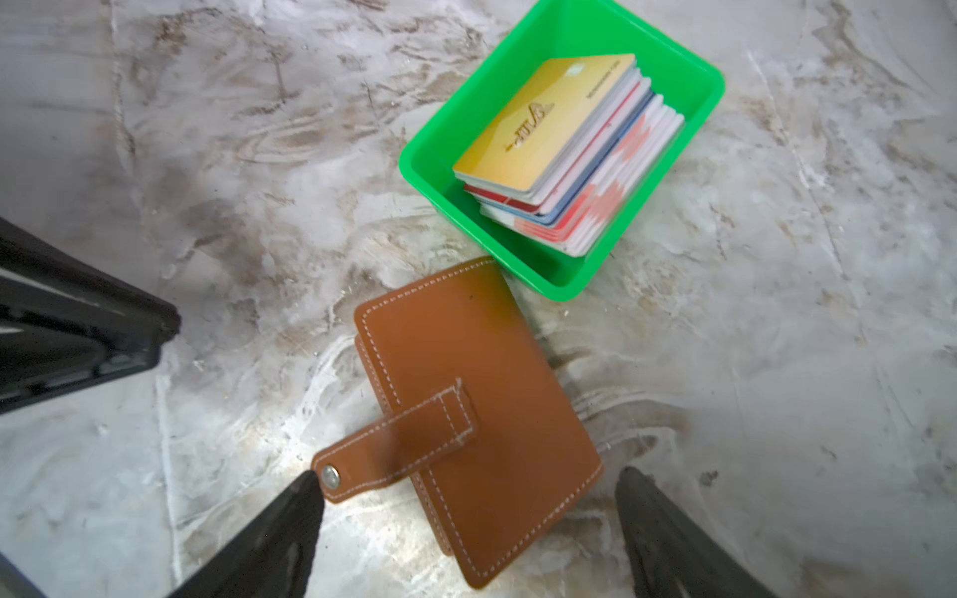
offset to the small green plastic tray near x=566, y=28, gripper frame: right by 49 millimetres, up by 128 millimetres and forward by 157 millimetres
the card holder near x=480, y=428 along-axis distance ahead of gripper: 33 millimetres
